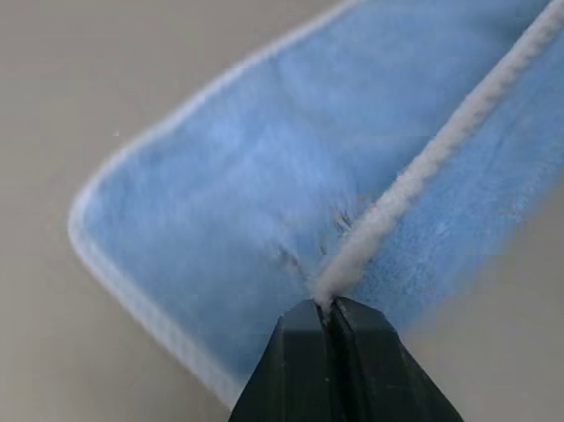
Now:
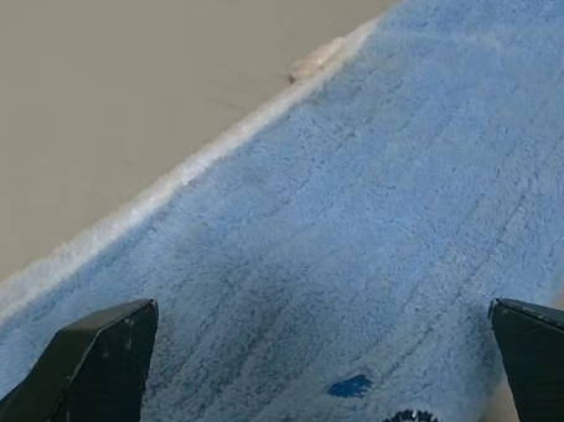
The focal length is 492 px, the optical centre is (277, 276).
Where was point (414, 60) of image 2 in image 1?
out of view
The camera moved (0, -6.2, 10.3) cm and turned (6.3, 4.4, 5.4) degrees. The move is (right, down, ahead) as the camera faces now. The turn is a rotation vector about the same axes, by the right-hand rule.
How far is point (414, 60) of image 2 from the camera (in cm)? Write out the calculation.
Same point in image 1: out of view, so can't triangulate
Estimated depth ≈ 14.7 cm
